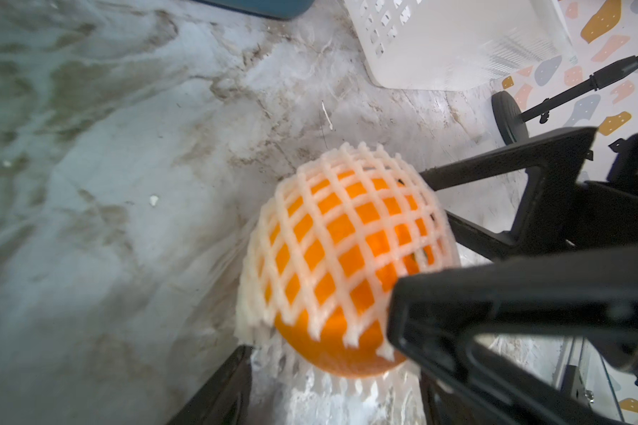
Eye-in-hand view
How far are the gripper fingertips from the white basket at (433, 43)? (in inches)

Around 6.7 in, I'd say.

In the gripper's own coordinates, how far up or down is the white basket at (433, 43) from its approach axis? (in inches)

Move the gripper 4.4 in up.

